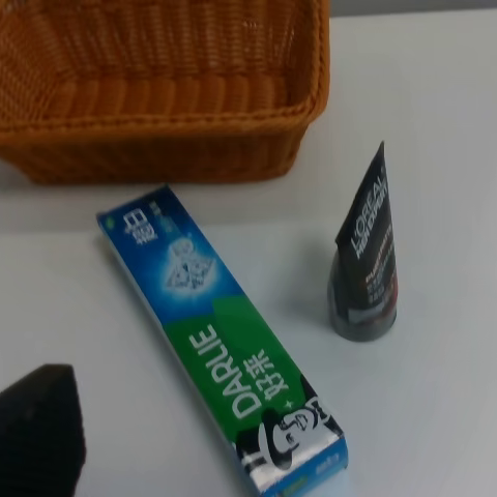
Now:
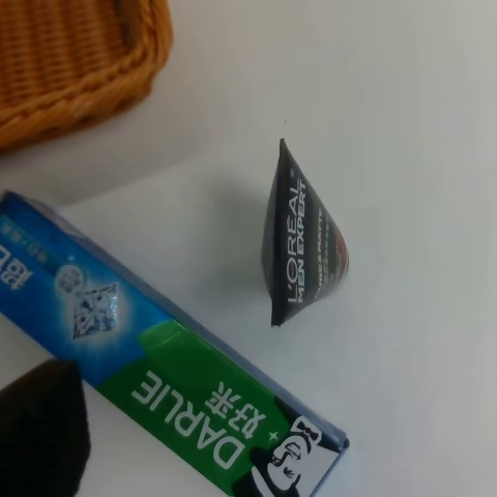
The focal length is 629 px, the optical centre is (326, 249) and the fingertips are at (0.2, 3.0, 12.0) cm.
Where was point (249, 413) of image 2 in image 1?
[275, 380]
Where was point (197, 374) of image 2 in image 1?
[246, 339]
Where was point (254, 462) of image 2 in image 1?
[263, 420]
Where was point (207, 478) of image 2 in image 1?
[217, 421]
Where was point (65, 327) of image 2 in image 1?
[163, 277]
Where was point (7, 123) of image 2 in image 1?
[195, 122]
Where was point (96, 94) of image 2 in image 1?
[261, 122]
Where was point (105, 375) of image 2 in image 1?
[175, 317]
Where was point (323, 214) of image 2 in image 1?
[390, 236]
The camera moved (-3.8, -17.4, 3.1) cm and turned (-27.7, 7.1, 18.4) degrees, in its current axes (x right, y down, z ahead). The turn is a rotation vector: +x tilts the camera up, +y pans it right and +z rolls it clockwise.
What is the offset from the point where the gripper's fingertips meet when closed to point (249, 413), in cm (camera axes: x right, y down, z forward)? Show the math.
In image 1: (275, 380)
Lens distortion: small
Corrected for the turn = (275, 380) rotated by (27.7, -7.1, -18.4) degrees = (189, 97)
Shift in y = 97 - 413 = -316 px
Pixels from centre = 97 - 249 = -152 px
Depth = (focal length × move down - pixels from centre × move ahead) / shift = (629 × (-17.4) - (-152) × 3.1) / (-316) = (-10944.6 - (-471.2)) / (-316) = -10473.4 / (-316) = 33.1 cm
Right of the camera = (x - centre x) × depth / focal length = (249 - 326) × 33.1 / 629 = -4.1 cm
Down from the camera = (y - centre y) × depth / focal length = (413 - 249) × 33.1 / 629 = 8.6 cm
From the fingertips = (right, down, depth) - fingertips = (-4.1, 8.6, 33.1) - (0.2, 3.0, 12.0) = (-4.3, 5.6, 21.1) cm
Would the fingertips close on that exact spot? no
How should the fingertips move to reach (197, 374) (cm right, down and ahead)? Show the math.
In image 1: (246, 339)
Lens distortion: small
Corrected for the turn = (246, 339) rotated by (27.7, -7.1, -18.4) degrees = (144, 66)
Shift in y = 66 - 374 = -308 px
Pixels from centre = 66 - 249 = -183 px
Depth = (focal length × move down - pixels from centre × move ahead) / shift = (629 × (-17.4) - (-183) × 3.1) / (-308) = (-10944.6 - (-567.3)) / (-308) = -10377.3 / (-308) = 33.7 cm
Right of the camera = (x - centre x) × depth / focal length = (197 - 326) × 33.7 / 629 = -6.9 cm
Down from the camera = (y - centre y) × depth / focal length = (374 - 249) × 33.7 / 629 = 6.7 cm
From the fingertips = (right, down, depth) - fingertips = (-6.9, 6.7, 33.7) - (0.2, 3.0, 12.0) = (-7.1, 3.7, 21.7) cm
Would the fingertips close on that exact spot? no
